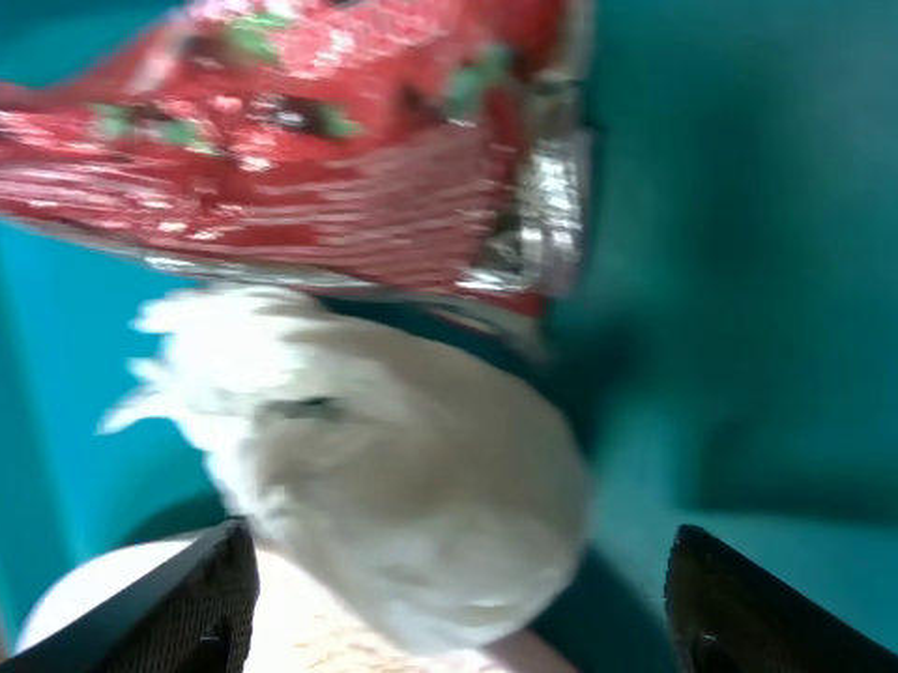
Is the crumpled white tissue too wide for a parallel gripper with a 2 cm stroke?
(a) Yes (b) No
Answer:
(a) Yes
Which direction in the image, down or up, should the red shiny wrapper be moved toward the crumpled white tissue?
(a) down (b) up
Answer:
(a) down
